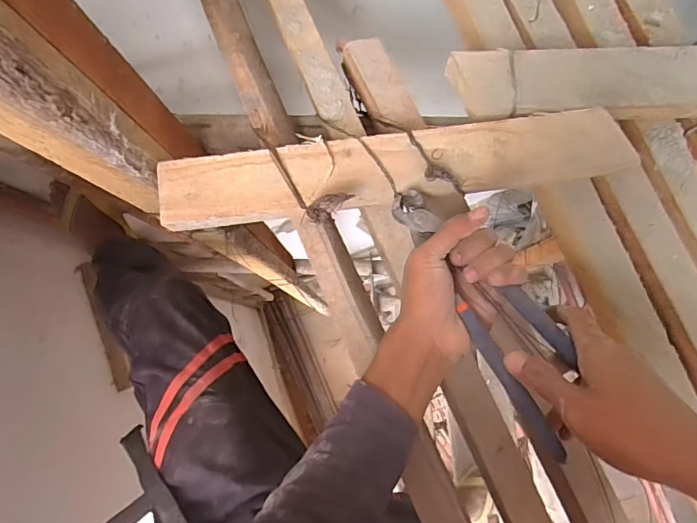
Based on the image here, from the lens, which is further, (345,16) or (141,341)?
(345,16)

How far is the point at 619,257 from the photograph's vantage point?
16.91 inches

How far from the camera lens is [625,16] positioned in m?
0.45

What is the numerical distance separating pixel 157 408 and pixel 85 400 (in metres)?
0.54

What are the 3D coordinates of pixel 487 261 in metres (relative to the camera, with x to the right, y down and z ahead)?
(0.103, 0.000, 0.340)

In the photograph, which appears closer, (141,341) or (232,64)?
(232,64)

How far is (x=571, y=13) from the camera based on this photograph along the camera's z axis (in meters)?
0.45

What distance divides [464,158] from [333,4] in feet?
1.51

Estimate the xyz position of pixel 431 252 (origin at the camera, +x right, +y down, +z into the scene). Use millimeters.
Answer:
(60, -7, 333)

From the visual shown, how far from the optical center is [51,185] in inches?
34.11

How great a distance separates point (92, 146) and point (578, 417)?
1.179 feet

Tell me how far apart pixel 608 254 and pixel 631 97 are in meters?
0.14

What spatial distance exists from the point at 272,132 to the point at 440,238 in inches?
8.18

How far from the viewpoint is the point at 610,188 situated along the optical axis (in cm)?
42.8

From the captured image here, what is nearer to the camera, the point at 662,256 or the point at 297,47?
the point at 662,256

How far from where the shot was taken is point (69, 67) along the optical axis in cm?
28.6

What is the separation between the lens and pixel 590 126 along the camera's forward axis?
1.330ft

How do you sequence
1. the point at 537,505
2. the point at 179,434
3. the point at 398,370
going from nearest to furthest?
the point at 398,370
the point at 537,505
the point at 179,434

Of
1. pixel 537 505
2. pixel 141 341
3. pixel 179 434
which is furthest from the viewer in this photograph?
pixel 141 341

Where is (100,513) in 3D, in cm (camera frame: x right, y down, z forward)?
(-41.9, 42.9, 82.2)

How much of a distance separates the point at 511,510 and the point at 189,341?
359mm

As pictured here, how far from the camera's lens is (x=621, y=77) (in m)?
0.40

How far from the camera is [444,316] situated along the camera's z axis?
33.4 centimetres
